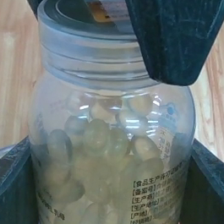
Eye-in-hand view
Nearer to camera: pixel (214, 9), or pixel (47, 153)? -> Pixel (214, 9).
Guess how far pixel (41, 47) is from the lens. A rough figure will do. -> About 9 centimetres.
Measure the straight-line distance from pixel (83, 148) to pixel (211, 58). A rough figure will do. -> About 35 centimetres.
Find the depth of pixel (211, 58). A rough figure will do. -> About 42 centimetres.
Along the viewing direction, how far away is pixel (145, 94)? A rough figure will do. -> About 9 centimetres.
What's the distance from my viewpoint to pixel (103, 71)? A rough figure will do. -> About 9 centimetres.
